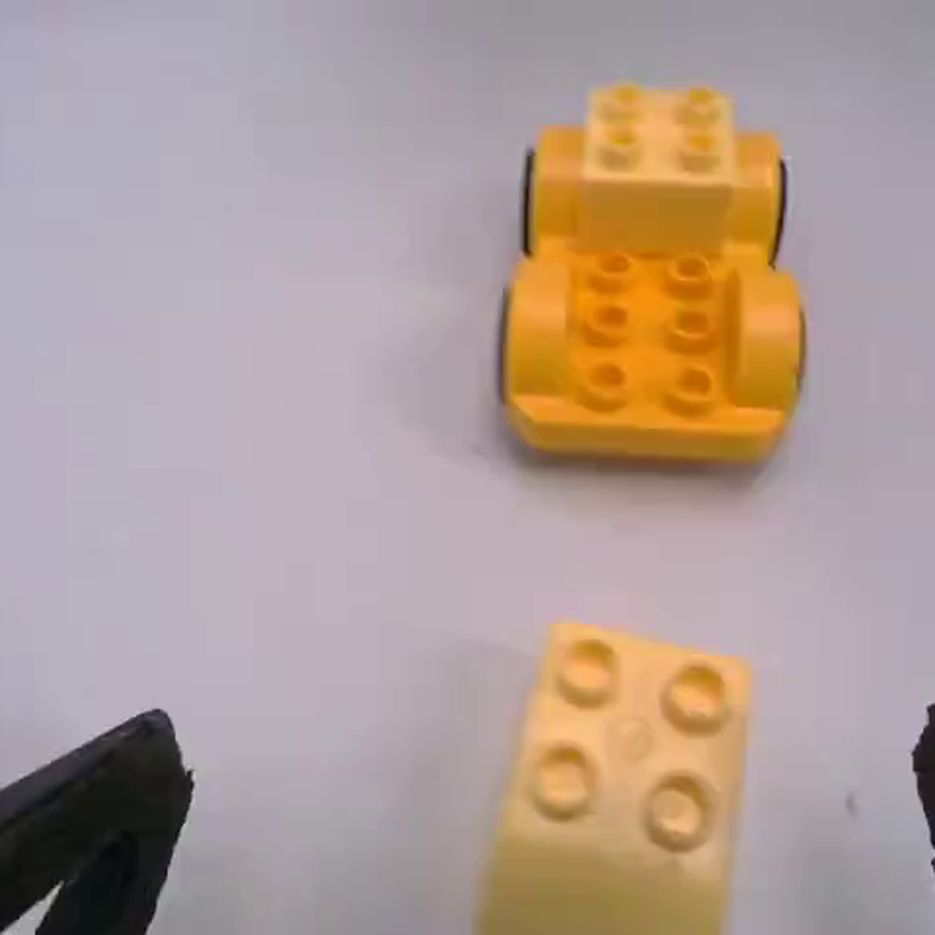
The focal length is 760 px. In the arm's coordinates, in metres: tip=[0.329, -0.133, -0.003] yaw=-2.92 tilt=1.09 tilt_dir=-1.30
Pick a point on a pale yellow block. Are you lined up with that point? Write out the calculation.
Pale yellow block: pixel (616, 858)
Going straight down, the gripper lands at: (560, 771)
Error right in the image ≈ 0.007 m
Error up in the image ≈ -0.011 m
Image right, in the arm's axes = (cos(yaw), sin(yaw)) = (cos(-2.92), sin(-2.92)) = (-0.976, -0.220)
Image up, in the arm's axes = (-sin(yaw), cos(yaw)) = (0.220, -0.976)
Move = error right · image right + error up · image up = 0.007 · (-0.976, -0.220) + (-0.011) · (0.220, -0.976) = (-0.009, 0.009) m
Goal = tip + move = (0.329, -0.133) + (-0.009, 0.009) = (0.320, -0.124) m
Distance to move = √((-0.009)² + 0.009²) = 0.013 m
Lined up (within 0.02 m)? 0.013 < 0.02, so yes
